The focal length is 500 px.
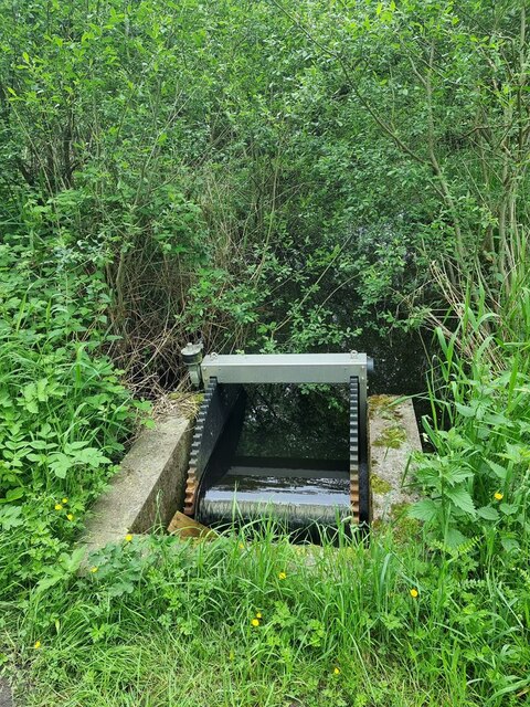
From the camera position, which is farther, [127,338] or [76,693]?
[127,338]

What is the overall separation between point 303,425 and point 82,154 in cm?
244

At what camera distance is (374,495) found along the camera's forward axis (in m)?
2.39

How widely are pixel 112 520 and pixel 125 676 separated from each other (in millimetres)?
729

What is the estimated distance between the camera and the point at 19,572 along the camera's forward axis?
1999 mm

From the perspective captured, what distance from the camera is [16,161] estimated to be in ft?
11.8

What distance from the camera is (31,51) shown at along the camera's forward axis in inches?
125

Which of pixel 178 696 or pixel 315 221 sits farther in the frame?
pixel 315 221

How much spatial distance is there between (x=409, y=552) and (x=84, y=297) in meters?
2.35

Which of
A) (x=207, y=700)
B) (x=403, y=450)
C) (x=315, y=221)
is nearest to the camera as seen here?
(x=207, y=700)

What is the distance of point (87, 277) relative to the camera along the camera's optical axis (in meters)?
3.06

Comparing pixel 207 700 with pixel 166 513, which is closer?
pixel 207 700

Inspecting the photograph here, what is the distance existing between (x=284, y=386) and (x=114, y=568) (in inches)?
93.1

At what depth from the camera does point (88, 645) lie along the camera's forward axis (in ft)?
5.99

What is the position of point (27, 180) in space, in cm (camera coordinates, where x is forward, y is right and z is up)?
(371, -175, 127)

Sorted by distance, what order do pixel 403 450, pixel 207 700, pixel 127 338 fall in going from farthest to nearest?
pixel 127 338, pixel 403 450, pixel 207 700

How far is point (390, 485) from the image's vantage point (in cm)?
244

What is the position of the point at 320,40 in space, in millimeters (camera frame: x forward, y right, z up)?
(3150, 349, 1960)

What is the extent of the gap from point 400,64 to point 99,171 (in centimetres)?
215

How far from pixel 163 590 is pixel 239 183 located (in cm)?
325

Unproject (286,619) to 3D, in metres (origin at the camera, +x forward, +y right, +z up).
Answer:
(1.79, 0.08, -0.94)

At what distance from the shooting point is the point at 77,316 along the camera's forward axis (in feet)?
10.6

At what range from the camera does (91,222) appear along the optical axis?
330 centimetres
